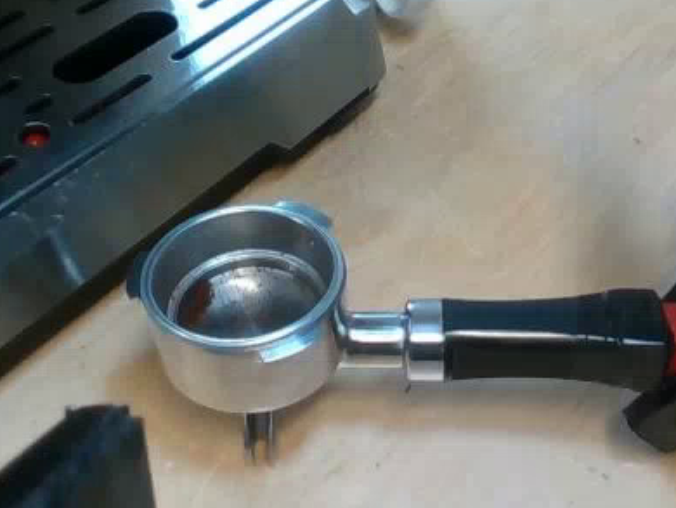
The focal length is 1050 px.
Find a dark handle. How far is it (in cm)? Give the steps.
Location: (609, 338)
Edges: (446, 339), (671, 339)
Span in pixels = 671 - 446 = 225 px
Physical span ~ 6.8 cm
Distance from the camera = focal length * physical span / span in pixels = 1050 * 6.8 / 225 = 31.7 cm
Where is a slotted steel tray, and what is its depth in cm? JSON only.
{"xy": [77, 71], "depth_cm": 39.2}
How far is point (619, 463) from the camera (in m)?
0.353
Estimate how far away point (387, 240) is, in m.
0.418
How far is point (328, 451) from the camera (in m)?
0.344
